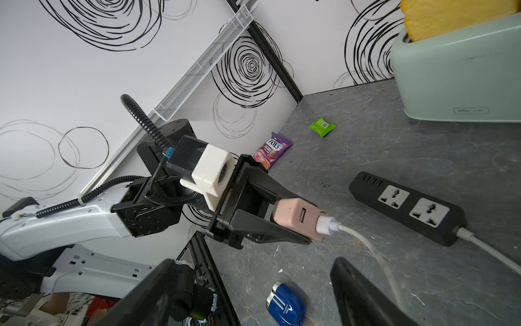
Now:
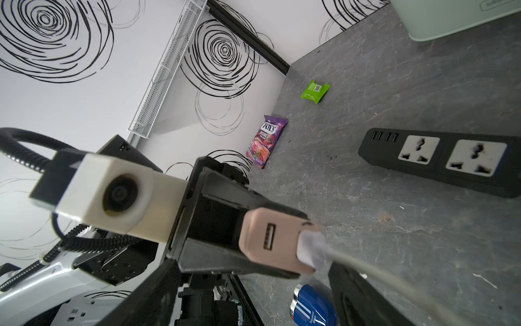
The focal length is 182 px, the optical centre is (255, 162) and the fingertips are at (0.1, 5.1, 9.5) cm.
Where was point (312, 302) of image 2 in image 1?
[287, 297]
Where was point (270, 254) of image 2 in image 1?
[301, 225]
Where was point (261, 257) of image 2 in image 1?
[297, 226]
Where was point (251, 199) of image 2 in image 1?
[286, 192]
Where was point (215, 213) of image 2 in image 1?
[251, 196]
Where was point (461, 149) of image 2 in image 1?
[421, 204]
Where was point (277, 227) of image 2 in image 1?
[307, 211]
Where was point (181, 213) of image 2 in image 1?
[228, 191]
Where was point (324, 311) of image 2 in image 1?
[296, 305]
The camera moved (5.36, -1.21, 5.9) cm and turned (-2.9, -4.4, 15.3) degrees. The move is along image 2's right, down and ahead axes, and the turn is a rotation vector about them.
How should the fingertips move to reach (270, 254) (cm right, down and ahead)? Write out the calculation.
Same point in image 1: (301, 225)
Lens distortion: small
With the camera's turn undone = (301, 225) rotated by (2.9, 4.4, -15.3) degrees = (329, 200)
Disparity in x = 329 - 270 = 59 px
Pixels from centre = 329 - 255 = 74 px
Depth = (focal length * move right - pixels from centre * move ahead) / disparity = (182 * 5.36 - 74 * 5.9) / 59 = (975.52 - 436.6) / 59 = 538.92 / 59 = 9.1 cm
Right of the camera ~ 0.8 cm
Down from the camera ~ 4.3 cm
Offset = (right, down, depth) - fingertips = (0.8, 4.3, 9.1) - (0.1, 5.1, 9.5) = (0.7, -0.8, -0.4) cm
Would the fingertips close on that exact spot? yes
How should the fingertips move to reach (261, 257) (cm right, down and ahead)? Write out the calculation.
Same point in image 1: (297, 226)
Lens distortion: small
With the camera's turn undone = (297, 226) rotated by (2.9, 4.4, -15.3) degrees = (326, 202)
Disparity in x = 326 - 261 = 65 px
Pixels from centre = 326 - 255 = 71 px
Depth = (focal length * move right - pixels from centre * move ahead) / disparity = (182 * 5.36 - 71 * 5.9) / 65 = (975.52 - 418.9) / 65 = 556.62 / 65 = 8.6 cm
Right of the camera ~ 0.3 cm
Down from the camera ~ 4.2 cm
Offset = (right, down, depth) - fingertips = (0.3, 4.2, 8.6) - (0.1, 5.1, 9.5) = (0.2, -0.9, -0.9) cm
Would the fingertips close on that exact spot? maybe
